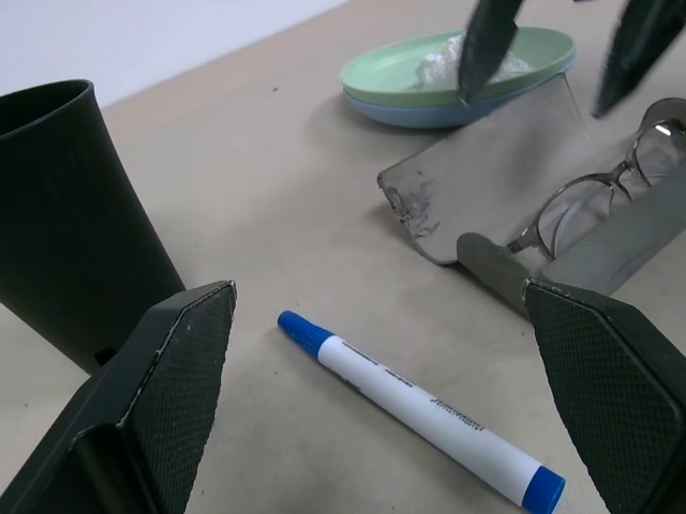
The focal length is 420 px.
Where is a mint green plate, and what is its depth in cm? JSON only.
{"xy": [379, 77], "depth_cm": 39.4}
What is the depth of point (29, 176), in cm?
12.1
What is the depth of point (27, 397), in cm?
18.3
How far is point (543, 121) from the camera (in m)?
0.228
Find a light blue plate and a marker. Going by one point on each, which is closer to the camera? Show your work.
Light blue plate: at (427, 118), depth ≈ 28.6 cm
Marker: at (498, 463), depth ≈ 11.3 cm
Comparison: 11.3 < 28.6
Answer: marker
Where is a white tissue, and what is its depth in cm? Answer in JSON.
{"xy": [436, 72], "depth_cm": 31.0}
